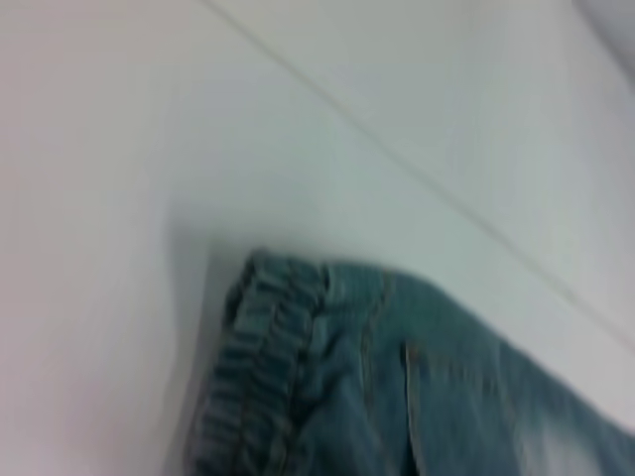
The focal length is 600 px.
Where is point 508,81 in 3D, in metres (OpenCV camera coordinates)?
(0.207, -0.167, 0.640)

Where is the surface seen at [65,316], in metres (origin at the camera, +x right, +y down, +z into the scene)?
(-0.085, 0.027, 0.213)

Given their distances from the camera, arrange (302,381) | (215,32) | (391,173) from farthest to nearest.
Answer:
(391,173) → (215,32) → (302,381)

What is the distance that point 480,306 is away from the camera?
431mm

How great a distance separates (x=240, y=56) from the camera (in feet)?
1.09

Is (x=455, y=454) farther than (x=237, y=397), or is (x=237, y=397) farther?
(x=455, y=454)

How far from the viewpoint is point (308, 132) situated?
354 mm

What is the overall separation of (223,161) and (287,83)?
0.09 meters

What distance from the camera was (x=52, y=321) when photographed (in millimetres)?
209

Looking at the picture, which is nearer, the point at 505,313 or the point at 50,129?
the point at 50,129

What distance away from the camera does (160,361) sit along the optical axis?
0.23 meters

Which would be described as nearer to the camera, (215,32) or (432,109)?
(215,32)

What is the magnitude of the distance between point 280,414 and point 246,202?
103 millimetres

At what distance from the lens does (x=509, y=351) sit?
0.43 metres

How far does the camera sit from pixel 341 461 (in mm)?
254

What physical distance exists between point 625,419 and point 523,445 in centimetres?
21.7

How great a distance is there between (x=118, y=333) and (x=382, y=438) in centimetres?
14.6

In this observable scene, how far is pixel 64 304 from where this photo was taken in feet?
0.70

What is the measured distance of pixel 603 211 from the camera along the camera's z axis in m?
0.73

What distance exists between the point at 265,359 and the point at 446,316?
0.544 feet

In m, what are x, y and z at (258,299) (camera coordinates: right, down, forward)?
(-0.022, 0.025, 0.258)

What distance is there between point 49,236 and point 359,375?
159 millimetres

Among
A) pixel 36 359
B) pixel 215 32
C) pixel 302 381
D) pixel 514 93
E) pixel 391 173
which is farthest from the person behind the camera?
pixel 514 93
